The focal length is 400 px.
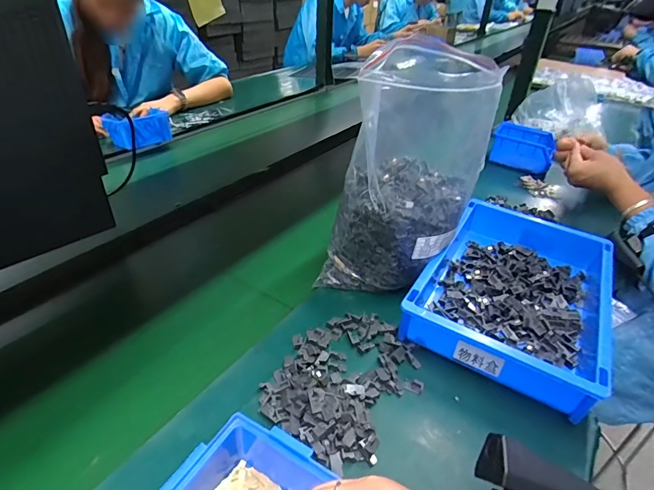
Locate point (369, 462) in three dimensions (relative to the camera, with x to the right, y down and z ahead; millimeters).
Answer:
(39, 202, 371)

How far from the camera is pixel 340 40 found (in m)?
2.230

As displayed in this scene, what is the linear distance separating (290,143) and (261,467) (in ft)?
4.968

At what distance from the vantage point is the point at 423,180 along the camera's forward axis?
0.539m

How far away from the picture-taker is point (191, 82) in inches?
52.93

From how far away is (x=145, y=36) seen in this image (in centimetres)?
124.8

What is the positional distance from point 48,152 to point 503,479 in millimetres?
587

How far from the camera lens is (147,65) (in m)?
1.294

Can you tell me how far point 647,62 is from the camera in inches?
74.01

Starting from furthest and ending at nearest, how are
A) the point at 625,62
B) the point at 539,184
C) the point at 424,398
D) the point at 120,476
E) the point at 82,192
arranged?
1. the point at 625,62
2. the point at 539,184
3. the point at 82,192
4. the point at 424,398
5. the point at 120,476

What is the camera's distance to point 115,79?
125.0cm

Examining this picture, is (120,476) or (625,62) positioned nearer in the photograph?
(120,476)

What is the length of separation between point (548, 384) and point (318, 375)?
23.2 centimetres

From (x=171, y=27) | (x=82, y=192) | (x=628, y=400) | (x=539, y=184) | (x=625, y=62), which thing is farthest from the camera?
(x=625, y=62)

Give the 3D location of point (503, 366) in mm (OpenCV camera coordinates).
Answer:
(186, 129, 423)

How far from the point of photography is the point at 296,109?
4.847 ft

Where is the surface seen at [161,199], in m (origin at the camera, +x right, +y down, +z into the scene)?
(-0.415, -0.113, 1.009)

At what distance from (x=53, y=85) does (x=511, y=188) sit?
2.660 feet

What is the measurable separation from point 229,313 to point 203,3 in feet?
2.742

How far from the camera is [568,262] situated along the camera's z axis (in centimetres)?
64.3

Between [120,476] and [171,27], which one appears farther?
[171,27]

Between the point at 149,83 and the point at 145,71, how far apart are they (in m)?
0.039

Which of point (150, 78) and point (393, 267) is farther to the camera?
point (150, 78)
